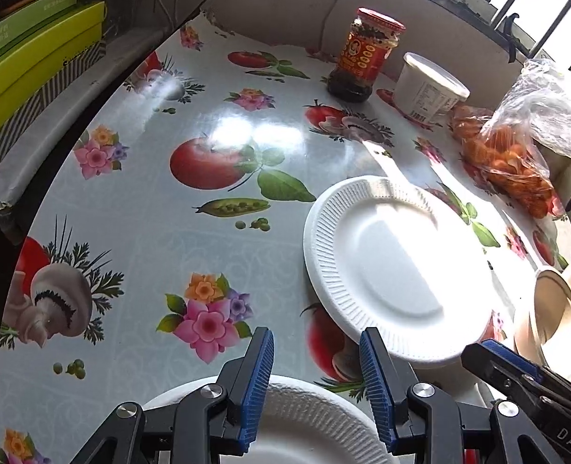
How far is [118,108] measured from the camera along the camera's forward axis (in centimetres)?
23.2

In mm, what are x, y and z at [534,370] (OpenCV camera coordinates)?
(176, 95, 131)

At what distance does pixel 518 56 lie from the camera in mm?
416

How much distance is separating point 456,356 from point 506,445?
0.491ft

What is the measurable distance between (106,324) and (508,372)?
0.248m

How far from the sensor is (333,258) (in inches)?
8.12

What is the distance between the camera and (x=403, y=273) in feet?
0.725

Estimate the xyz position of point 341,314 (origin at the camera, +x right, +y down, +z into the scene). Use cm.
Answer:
(3.5, 5.1, 17.4)

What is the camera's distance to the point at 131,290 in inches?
6.52

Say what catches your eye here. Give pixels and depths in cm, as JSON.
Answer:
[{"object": "white tub", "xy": [430, 87], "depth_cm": 34.5}, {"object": "red-labelled jar", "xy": [365, 56], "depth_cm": 31.4}]

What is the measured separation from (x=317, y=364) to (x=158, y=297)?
10.9cm

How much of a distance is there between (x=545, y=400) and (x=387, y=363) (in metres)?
0.102

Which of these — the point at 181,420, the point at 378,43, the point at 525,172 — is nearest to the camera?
the point at 181,420

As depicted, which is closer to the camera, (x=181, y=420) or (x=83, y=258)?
(x=181, y=420)

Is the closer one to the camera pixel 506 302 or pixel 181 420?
pixel 181 420

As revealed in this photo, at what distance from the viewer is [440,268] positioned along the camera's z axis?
236mm

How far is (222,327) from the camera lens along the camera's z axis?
16.7 cm

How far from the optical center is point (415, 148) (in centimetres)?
34.7
